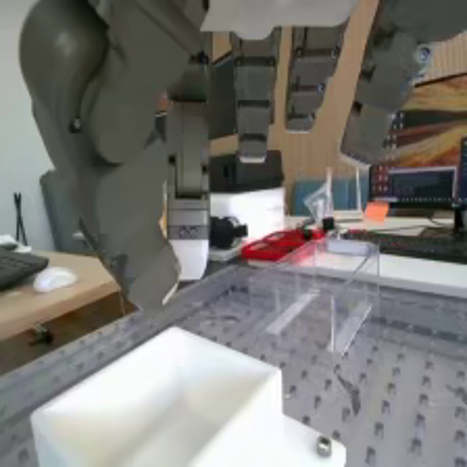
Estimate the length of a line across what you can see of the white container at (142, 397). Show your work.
Actual size ~ 13.5 cm
Endpoints: (57, 397), (280, 397)
Apparent size = 280 - 57 = 223 px
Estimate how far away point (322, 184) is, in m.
2.609
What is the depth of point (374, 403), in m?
0.239
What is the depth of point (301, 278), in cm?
40.1
